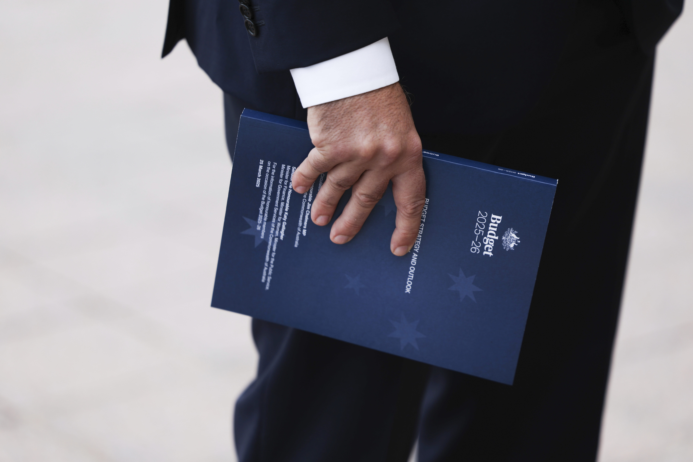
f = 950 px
The real-world width of the blue budget booklet is close to 164 mm.
The longest visible dimension of the blue budget booklet is 254 mm.
The estimate for the length of the french cuff @ (346, 74) is 74 mm.
As the crow flies, the blue budget booklet @ (378, 284) to the french cuff @ (346, 74) is 180 mm.
The distance between the lens and the blue budget booklet is 777 mm.
The camera is separated from the french cuff @ (346, 74) by 693 mm.
